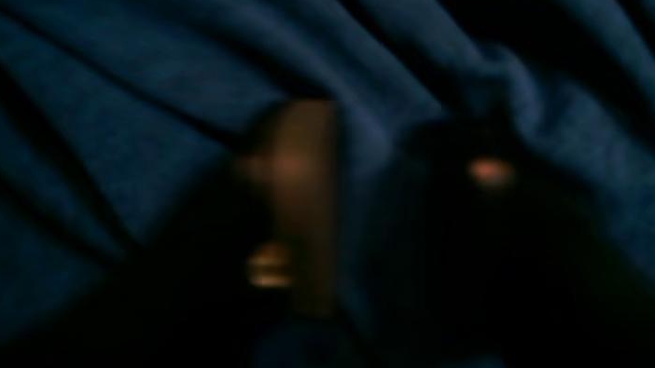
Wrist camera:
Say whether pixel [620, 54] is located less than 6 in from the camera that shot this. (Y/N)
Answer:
Y
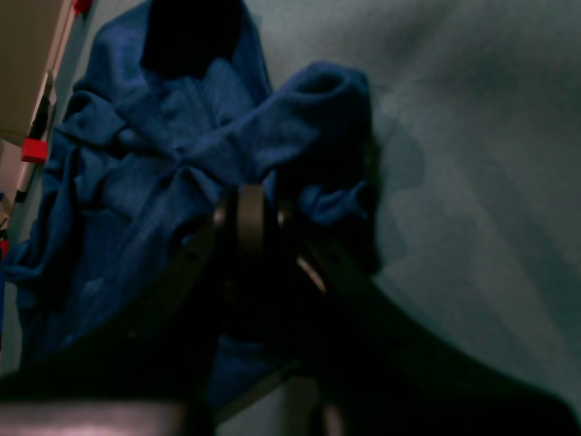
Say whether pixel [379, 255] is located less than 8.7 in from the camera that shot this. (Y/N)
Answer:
Y
